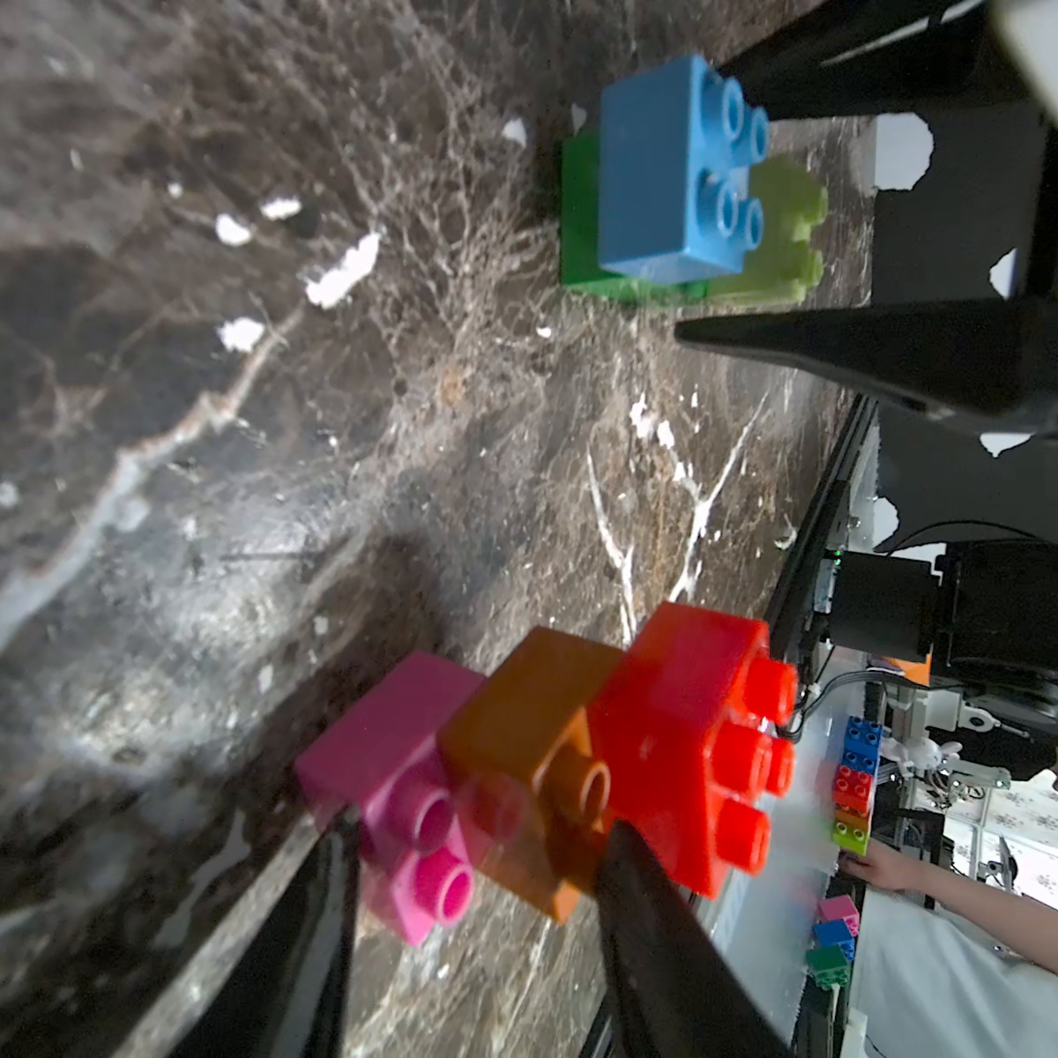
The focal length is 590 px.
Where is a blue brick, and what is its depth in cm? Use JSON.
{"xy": [683, 141], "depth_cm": 10.9}
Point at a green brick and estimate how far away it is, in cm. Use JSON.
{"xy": [577, 152], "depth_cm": 14.1}
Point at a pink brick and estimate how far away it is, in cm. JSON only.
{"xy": [371, 765], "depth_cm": 9.5}
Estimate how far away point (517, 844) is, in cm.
9.2
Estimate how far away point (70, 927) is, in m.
0.077
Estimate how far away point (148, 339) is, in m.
0.077
